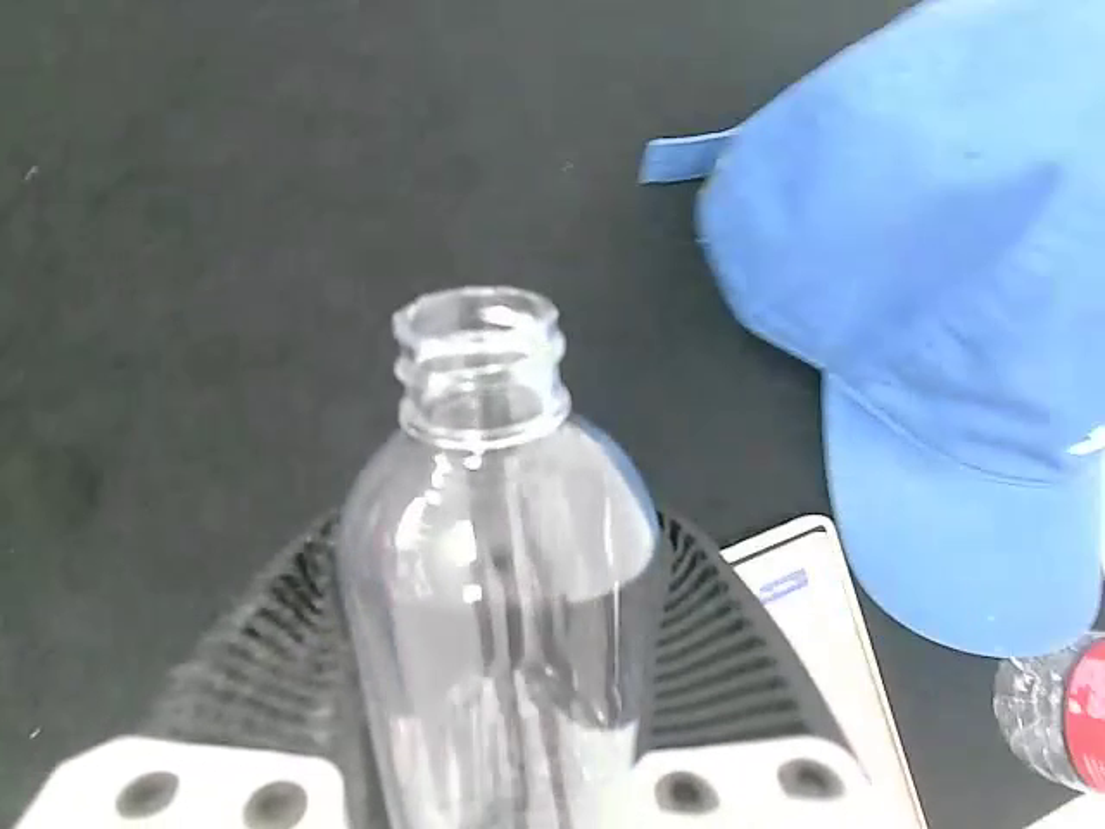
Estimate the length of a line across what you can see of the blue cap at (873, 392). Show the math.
True size ~ 19.8 cm
Endpoints: (873, 35), (873, 598)
Apparent size = 598 - 35 = 563 px
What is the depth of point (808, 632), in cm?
29.4
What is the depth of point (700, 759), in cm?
7.9
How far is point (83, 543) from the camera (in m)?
0.229
